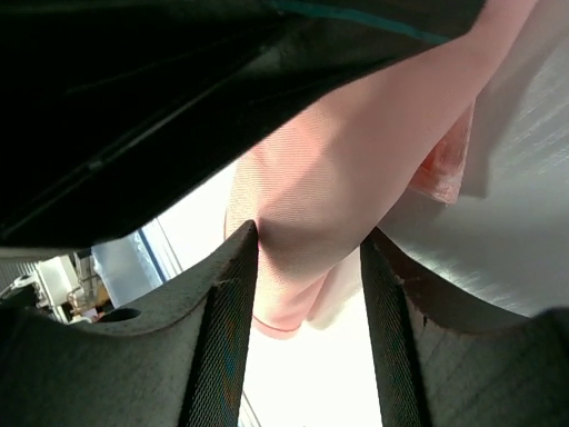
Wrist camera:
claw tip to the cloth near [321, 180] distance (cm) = 3.4
